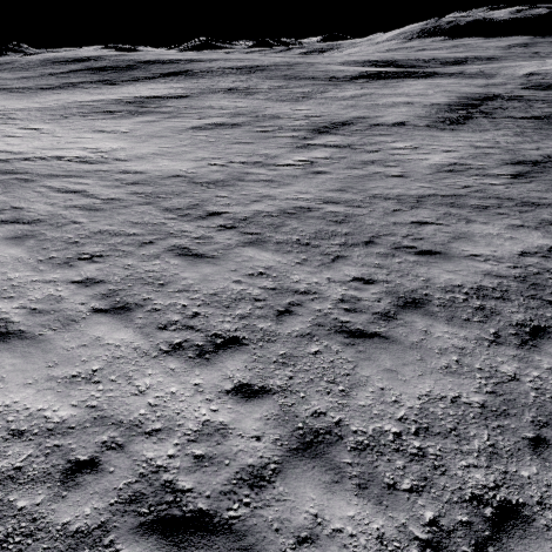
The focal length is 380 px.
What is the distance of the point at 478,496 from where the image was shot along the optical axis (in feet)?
15.9

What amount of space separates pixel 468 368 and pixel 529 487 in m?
1.92

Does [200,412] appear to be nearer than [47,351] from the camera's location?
Yes

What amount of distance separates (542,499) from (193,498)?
13.5 feet

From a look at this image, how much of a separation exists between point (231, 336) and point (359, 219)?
21.7 feet

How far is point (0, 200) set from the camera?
34.8ft

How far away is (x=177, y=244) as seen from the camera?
929cm

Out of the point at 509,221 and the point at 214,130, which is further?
the point at 214,130

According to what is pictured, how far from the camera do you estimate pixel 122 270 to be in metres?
7.95

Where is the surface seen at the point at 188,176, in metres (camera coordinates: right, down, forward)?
(-3.50, -3.97, 14.40)

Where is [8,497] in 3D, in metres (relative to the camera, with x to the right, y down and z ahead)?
(-2.81, 2.31, 3.91)

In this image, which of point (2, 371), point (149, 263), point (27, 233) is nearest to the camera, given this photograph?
point (2, 371)

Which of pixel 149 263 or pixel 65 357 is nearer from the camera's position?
pixel 65 357

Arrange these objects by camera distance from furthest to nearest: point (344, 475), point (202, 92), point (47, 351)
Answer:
1. point (202, 92)
2. point (47, 351)
3. point (344, 475)

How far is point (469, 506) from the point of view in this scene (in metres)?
4.74

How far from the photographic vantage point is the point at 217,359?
20.1 ft

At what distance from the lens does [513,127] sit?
2379cm

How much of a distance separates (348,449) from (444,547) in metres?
1.31

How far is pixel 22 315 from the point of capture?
6.28 meters

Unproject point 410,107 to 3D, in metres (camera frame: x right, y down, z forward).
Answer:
(10.35, -13.19, 29.22)

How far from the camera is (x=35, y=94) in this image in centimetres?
4057

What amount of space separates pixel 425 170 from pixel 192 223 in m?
10.9

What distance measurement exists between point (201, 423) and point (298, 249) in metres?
5.55
